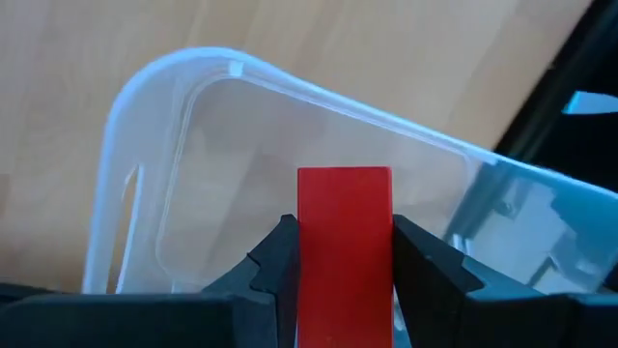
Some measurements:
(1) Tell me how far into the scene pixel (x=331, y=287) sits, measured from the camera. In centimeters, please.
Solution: 9.3 cm
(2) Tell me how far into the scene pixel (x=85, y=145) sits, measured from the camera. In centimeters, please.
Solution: 14.0 cm
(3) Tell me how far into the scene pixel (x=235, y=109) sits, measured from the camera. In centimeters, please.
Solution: 15.1 cm
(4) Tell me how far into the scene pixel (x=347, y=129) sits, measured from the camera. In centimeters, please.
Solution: 17.0 cm
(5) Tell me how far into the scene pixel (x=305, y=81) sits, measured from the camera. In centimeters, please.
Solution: 15.5 cm
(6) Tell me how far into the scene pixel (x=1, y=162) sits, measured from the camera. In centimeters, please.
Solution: 13.3 cm
